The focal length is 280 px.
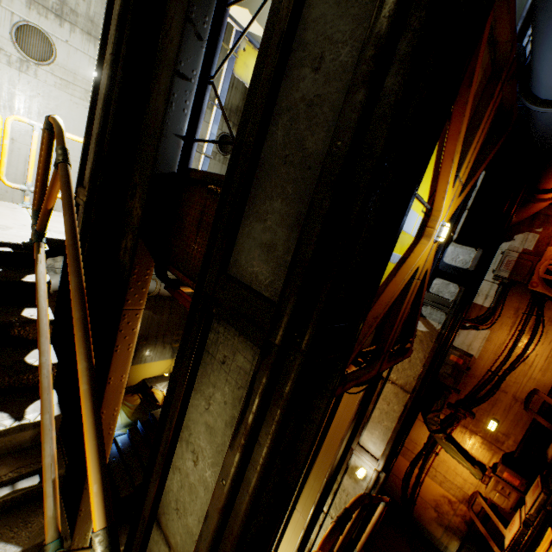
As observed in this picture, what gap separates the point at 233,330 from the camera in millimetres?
1369

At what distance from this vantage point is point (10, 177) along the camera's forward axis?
23.3ft

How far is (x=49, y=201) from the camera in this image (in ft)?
8.20

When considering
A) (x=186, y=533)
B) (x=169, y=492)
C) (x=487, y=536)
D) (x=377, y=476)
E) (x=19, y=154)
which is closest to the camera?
(x=186, y=533)

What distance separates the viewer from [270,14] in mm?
1784

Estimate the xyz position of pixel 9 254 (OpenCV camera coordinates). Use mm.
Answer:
(-2743, -227, 2846)

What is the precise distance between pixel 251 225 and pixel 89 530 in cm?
533

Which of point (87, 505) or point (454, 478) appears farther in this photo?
point (454, 478)

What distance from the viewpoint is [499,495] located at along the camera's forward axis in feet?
17.5

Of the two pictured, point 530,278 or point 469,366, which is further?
point 469,366

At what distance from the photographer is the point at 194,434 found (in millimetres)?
1530

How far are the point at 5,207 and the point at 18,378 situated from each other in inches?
127

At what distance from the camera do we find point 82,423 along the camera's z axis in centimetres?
377

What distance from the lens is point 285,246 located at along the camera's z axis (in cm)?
118

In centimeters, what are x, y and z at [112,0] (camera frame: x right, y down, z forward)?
(-175, -295, 295)

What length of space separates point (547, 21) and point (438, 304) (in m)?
3.37

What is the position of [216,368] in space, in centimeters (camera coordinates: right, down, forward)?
(-31, 48, 144)

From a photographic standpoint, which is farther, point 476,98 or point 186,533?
point 476,98

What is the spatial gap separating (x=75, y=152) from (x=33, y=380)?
7.83 m

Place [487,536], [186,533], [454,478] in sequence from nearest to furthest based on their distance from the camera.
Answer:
1. [186,533]
2. [487,536]
3. [454,478]

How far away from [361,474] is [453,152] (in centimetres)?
513

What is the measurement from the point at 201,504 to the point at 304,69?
216 centimetres

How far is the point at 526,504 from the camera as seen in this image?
464cm
